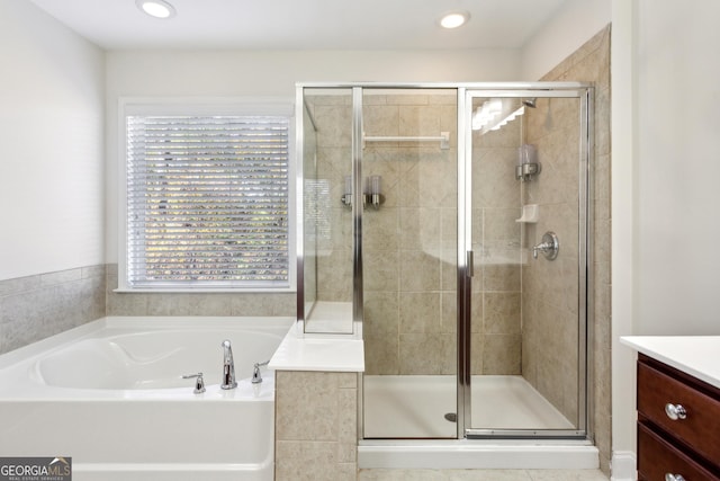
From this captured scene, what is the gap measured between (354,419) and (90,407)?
1.10 m

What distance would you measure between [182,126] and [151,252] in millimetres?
904

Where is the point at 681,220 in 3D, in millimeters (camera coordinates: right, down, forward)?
(1311, -83, 1473)

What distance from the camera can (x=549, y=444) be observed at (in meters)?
1.81

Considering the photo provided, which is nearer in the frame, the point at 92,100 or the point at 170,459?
the point at 170,459

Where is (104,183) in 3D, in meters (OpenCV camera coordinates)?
(-1.77, -0.40, 2.49)

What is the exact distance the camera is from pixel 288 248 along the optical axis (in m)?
2.54

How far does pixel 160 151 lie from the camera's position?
8.23 ft

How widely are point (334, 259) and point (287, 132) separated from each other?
1139 millimetres

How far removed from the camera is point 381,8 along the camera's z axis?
6.57ft

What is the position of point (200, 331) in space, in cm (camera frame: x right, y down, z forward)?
(-108, 62, 244)

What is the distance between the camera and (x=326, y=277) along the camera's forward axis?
1.88 m

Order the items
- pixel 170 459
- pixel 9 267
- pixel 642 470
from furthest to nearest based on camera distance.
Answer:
pixel 9 267 > pixel 170 459 > pixel 642 470

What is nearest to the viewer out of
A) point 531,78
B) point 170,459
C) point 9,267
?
point 170,459

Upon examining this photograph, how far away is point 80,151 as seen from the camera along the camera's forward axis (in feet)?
7.45

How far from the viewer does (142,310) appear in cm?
252

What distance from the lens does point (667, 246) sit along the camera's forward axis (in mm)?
1532

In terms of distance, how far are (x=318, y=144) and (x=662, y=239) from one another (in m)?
1.61

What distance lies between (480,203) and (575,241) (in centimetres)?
52

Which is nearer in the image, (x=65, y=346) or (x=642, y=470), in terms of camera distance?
(x=642, y=470)

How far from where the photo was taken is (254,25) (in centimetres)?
217

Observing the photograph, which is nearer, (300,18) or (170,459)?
(170,459)

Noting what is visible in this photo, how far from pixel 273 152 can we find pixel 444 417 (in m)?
1.97
